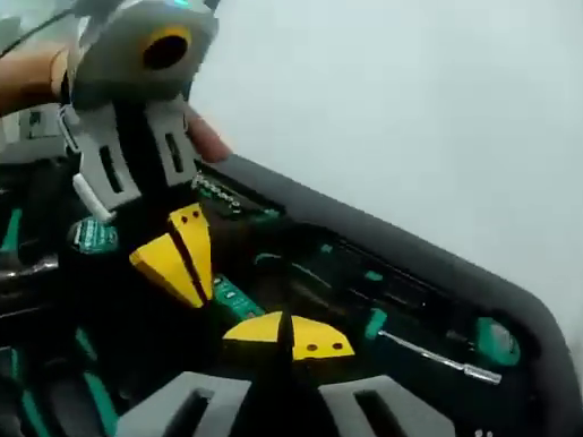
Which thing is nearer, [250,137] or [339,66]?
[339,66]

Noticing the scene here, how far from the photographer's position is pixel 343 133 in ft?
1.582

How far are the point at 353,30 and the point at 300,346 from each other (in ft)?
1.941

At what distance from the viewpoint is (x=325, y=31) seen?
17.58 inches

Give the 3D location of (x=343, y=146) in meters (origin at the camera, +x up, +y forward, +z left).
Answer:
(0.154, 0.489, -0.112)

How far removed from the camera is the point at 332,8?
1.370 ft

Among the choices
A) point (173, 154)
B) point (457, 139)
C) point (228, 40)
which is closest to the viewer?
point (173, 154)

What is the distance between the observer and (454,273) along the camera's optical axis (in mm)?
256

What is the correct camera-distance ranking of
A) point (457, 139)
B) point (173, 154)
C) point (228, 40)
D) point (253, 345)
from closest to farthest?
1. point (253, 345)
2. point (173, 154)
3. point (457, 139)
4. point (228, 40)

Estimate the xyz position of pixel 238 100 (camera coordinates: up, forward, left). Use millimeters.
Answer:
(360, 654, 162)

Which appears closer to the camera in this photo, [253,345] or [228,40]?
[253,345]

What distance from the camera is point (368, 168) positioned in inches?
18.31

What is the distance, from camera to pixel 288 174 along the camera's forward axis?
590 mm

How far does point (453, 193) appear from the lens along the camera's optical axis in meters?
0.368

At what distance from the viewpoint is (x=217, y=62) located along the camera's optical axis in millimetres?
690

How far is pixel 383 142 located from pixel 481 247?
28.8cm

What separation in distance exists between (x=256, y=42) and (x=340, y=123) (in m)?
0.401

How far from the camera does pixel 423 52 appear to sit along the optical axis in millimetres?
335

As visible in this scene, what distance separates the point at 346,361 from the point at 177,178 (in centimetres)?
12.3

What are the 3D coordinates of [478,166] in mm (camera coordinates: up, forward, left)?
(89, 329, -339)

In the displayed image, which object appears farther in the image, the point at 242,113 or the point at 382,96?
the point at 242,113

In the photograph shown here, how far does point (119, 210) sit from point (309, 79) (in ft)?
1.769

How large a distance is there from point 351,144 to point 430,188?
188 millimetres
